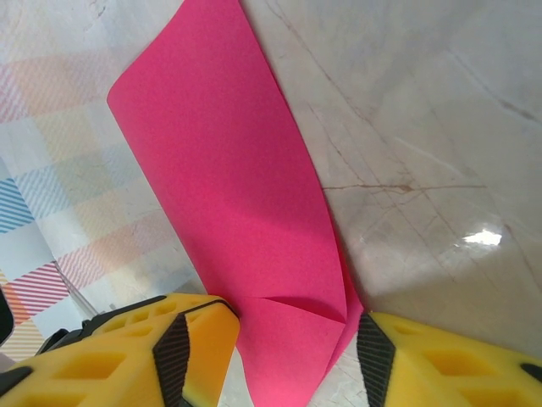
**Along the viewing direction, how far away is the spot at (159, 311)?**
Roughly 6.1in

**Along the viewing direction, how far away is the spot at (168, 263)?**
Roughly 7.5in

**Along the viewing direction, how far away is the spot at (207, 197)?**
Roughly 4.9in

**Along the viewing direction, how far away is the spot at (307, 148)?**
Roughly 3.3in

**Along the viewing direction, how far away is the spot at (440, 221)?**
Roughly 2.6in

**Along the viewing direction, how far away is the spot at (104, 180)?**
Roughly 8.1in

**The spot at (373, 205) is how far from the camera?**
Roughly 3.0in

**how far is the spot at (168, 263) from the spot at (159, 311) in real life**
Roughly 1.6in

